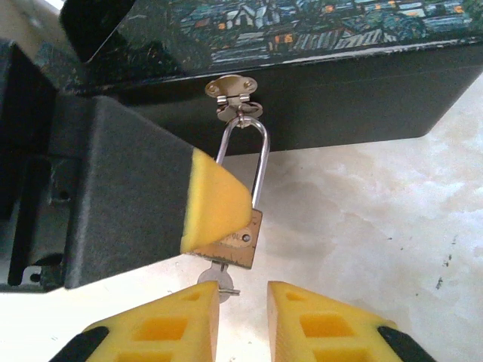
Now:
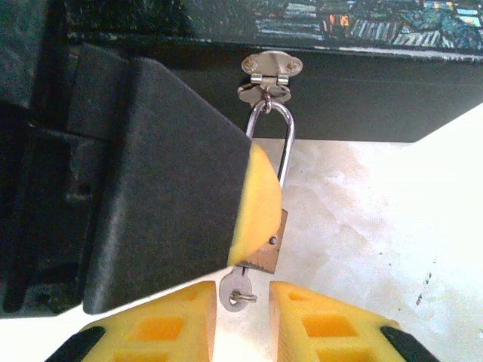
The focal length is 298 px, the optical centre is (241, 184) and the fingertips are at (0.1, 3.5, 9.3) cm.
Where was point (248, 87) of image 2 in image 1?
[223, 108]
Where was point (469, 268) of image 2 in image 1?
out of view
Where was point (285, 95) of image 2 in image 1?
[258, 110]
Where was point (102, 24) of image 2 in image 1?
[97, 80]
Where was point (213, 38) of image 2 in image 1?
[177, 74]
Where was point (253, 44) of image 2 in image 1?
[210, 72]
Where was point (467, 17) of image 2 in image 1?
[410, 10]
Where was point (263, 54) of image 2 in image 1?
[220, 79]
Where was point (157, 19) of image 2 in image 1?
[136, 68]
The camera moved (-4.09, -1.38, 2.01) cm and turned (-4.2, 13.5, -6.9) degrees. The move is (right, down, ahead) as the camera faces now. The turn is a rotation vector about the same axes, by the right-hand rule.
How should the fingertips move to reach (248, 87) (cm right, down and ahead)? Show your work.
In image 1: (223, 108)
Lens distortion: small
With the camera's turn undone = (223, 108) rotated by (4.2, -13.5, 6.9) degrees = (161, 74)
Disparity in x = 161 - 248 = -87 px
Pixels from centre = 161 - 241 = -80 px
Depth = (focal length × move right - pixels from centre × move ahead) / disparity = (298 × (-4.09) - (-80) × 2.01) / (-87) = (-1218.82 - (-160.8)) / (-87) = -1058.02 / (-87) = 12.2 cm
Right of the camera = (x - centre x) × depth / focal length = (248 - 241) × 12.2 / 298 = 0.3 cm
Down from the camera = (y - centre y) × depth / focal length = (87 - 184) × 12.2 / 298 = -4.0 cm
From the fingertips = (right, down, depth) - fingertips = (0.3, -4.0, 12.2) - (0.1, 3.5, 9.3) = (0.2, -7.5, 2.9) cm
Between the fingers? no
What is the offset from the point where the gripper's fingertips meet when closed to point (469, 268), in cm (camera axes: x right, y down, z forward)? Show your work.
In image 1: out of view, so can't triangulate
Estimated depth ≈ 17.9 cm
Right of the camera ≈ 13.9 cm
Down from the camera ≈ 5.1 cm
From the fingertips = (right, down, depth) - fingertips = (13.9, 5.1, 17.9) - (0.1, 3.5, 9.3) = (13.8, 1.6, 8.6) cm
Between the fingers? no
